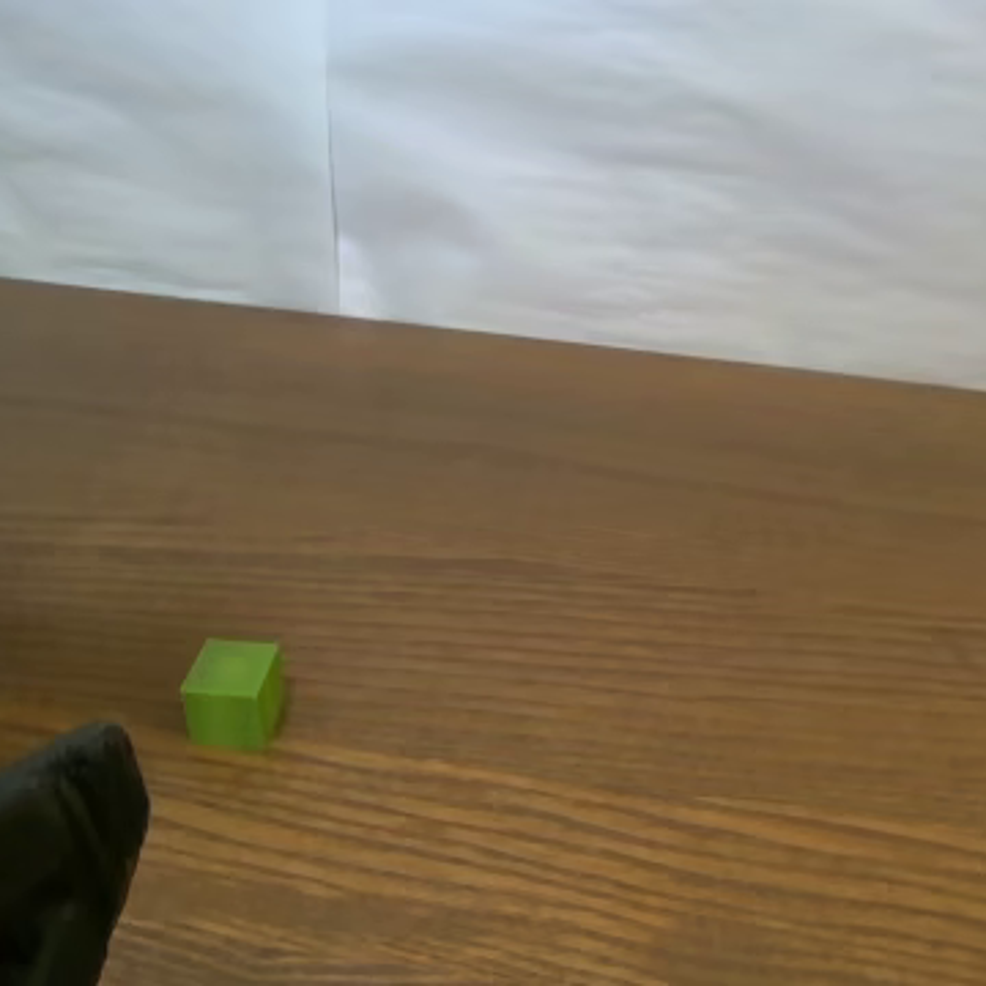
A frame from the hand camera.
Q: Am I right that the green cube is wider than 8 cm? (yes/no)
A: No.
Q: Give me the depth of the green cube.
A: 31 cm.
